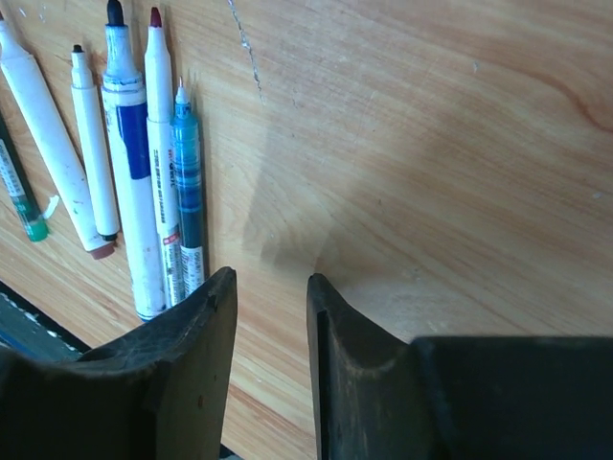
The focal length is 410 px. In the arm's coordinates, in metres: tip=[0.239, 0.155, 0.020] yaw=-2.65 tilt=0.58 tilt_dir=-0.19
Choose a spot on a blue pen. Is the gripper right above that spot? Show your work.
Blue pen: pixel (185, 122)
Where the gripper would land: (281, 265)
Gap right in the picture ≈ -0.032 m
Gap up in the picture ≈ 0.053 m
Picture right, in the arm's axes = (cos(yaw), sin(yaw)) = (cos(-2.65), sin(-2.65)) = (-0.882, -0.472)
Picture up, in the arm's axes = (-sin(yaw), cos(yaw)) = (0.472, -0.882)
Move = gap right × picture right + gap up × picture up = -0.032 × (-0.882, -0.472) + 0.053 × (0.472, -0.882) = (0.053, -0.032) m
Target = tip + move = (0.239, 0.155) + (0.053, -0.032) = (0.292, 0.123) m
Distance to move = √(0.053² + (-0.032)²) = 0.062 m
Lined up (within 0.02 m)? 0.062 ≥ 0.02, so no
